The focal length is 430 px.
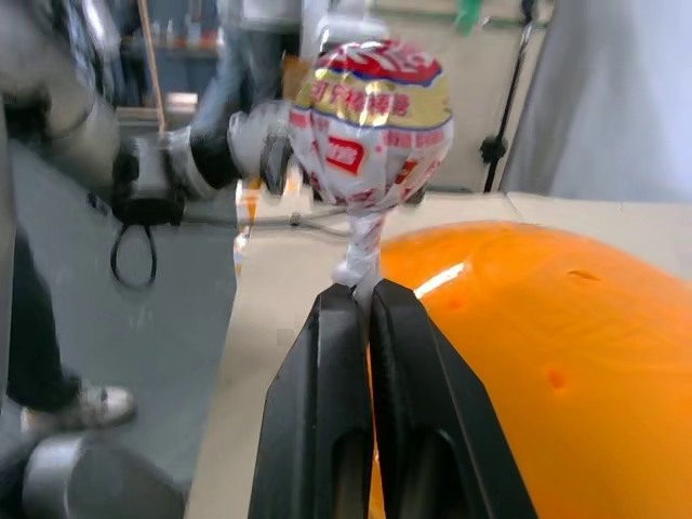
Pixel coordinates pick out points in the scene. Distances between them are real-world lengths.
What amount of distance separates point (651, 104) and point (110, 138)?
1004mm

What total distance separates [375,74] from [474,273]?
66mm

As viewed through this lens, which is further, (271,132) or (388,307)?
(271,132)

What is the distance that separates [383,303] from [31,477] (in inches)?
15.18

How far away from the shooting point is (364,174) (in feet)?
0.28

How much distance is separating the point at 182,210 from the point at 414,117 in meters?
0.36

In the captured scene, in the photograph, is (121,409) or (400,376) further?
(121,409)

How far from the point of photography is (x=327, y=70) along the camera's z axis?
8.8 cm

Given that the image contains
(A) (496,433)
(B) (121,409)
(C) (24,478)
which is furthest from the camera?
(B) (121,409)

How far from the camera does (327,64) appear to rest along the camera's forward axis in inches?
3.48

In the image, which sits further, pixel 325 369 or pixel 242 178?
pixel 242 178

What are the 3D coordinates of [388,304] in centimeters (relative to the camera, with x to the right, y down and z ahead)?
(1.0, 0.9, 8.4)

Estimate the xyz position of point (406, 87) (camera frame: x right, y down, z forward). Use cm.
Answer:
(1.3, -3.4, 8.4)

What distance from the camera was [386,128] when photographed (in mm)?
81

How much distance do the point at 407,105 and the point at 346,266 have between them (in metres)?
0.04

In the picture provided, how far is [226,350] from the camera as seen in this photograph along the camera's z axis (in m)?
0.38

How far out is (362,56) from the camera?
0.09 meters

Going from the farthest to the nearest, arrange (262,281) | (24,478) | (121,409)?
(121,409)
(262,281)
(24,478)

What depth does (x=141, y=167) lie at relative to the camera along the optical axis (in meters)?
0.37

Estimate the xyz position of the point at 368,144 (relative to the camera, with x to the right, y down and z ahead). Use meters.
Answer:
(0.005, -0.022, 0.082)

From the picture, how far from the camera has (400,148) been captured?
8.3 cm

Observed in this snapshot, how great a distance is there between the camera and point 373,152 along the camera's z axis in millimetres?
82

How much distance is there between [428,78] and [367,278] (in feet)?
0.14
